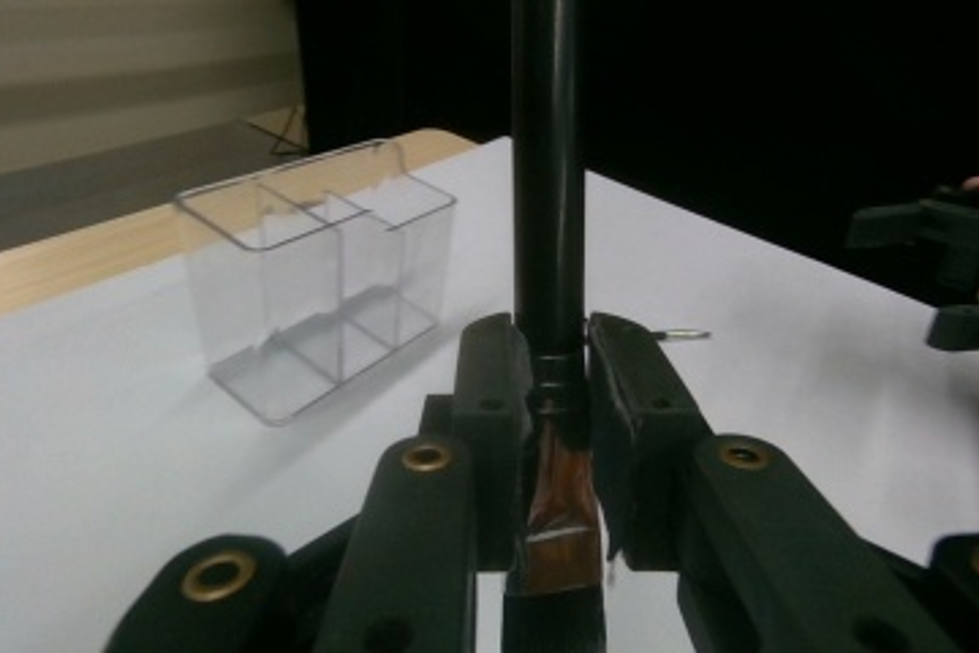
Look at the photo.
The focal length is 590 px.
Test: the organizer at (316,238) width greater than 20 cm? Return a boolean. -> False
